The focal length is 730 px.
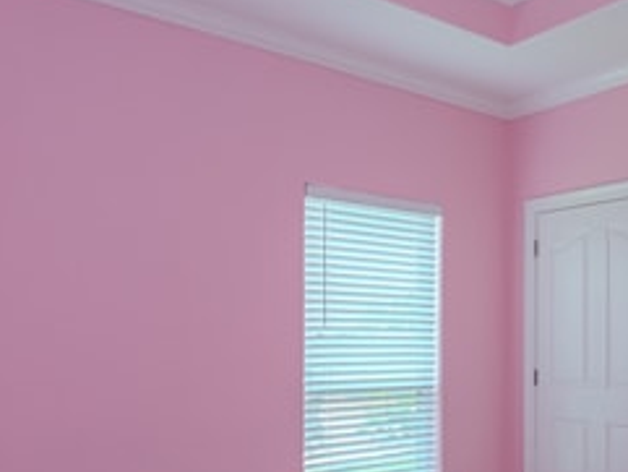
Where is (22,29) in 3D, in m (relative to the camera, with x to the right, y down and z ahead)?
(-1.07, -0.75, 3.32)

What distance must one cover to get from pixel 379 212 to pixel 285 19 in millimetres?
1056

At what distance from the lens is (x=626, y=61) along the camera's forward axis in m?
3.72

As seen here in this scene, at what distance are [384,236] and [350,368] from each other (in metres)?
0.76

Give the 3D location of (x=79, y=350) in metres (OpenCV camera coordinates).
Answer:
(-0.92, 0.49, 3.23)

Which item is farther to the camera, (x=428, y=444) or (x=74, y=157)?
(x=428, y=444)

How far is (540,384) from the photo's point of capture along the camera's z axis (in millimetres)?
4143

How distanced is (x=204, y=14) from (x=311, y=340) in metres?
1.56

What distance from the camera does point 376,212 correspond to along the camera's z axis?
410cm

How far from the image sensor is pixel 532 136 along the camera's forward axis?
4.43 metres

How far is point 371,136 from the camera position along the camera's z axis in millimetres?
4090

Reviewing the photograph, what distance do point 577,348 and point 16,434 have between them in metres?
2.76

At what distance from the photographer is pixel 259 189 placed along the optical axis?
3730 millimetres

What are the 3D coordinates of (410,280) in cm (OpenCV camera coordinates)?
(56, 25, 413)

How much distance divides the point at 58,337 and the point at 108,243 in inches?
17.2

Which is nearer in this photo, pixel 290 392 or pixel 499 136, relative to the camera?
pixel 290 392

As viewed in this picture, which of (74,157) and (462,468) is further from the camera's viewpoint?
(462,468)

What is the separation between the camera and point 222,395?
350 cm

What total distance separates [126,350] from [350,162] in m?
1.48

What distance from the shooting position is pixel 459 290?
427cm

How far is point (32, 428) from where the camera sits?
122 inches
